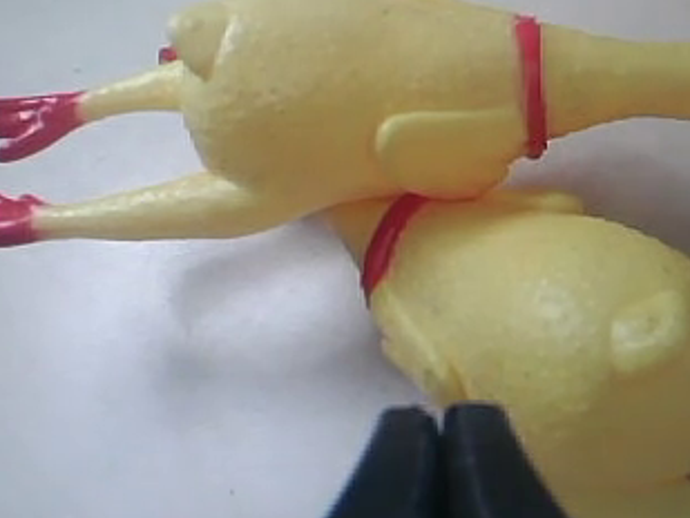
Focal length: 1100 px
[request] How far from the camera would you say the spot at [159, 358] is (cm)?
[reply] 45.0
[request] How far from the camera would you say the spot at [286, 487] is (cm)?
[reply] 40.1
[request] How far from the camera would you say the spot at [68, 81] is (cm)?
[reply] 55.5
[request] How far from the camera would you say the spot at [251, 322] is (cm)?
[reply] 44.2
